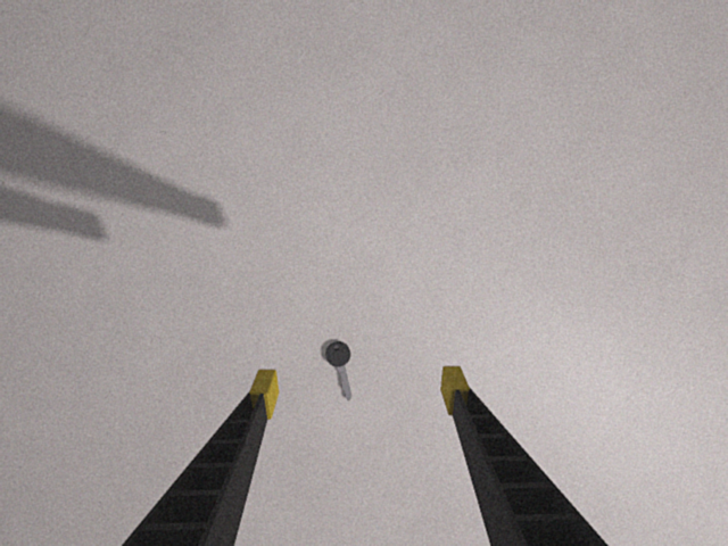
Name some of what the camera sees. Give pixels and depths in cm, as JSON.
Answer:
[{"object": "key", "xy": [339, 363], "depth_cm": 26.3}]

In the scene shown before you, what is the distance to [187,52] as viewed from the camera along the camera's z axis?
22.2 centimetres

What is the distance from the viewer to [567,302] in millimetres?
287

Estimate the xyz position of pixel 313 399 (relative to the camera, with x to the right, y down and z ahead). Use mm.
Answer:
(-39, 97, 268)

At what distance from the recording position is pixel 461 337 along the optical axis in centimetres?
27.8

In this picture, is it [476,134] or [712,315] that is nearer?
[476,134]

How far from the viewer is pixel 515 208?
0.883 ft

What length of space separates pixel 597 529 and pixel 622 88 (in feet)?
1.260

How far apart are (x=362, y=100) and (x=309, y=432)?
0.811ft

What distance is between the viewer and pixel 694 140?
0.927 ft

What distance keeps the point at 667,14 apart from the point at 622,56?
0.046 metres

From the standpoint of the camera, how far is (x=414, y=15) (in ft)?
0.783

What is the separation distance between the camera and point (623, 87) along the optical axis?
268 mm

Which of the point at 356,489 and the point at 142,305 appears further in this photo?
the point at 356,489

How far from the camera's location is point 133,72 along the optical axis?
22.0cm

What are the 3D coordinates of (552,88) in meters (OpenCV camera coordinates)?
(0.139, -0.137, 0.260)

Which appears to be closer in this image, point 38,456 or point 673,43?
point 38,456

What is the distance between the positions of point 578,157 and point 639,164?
0.055 meters
